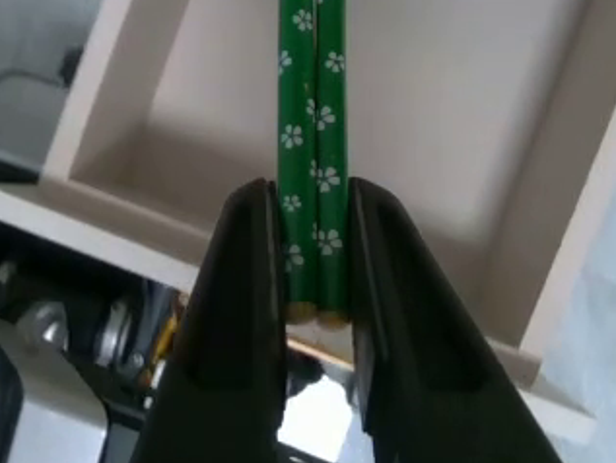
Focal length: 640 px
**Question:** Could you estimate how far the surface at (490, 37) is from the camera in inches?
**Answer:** about 21.7 inches

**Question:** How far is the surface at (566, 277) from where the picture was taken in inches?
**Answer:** about 16.1 inches

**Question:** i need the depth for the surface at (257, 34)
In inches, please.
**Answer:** about 21.6 inches

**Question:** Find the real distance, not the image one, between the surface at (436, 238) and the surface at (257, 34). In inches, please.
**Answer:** about 9.3 inches

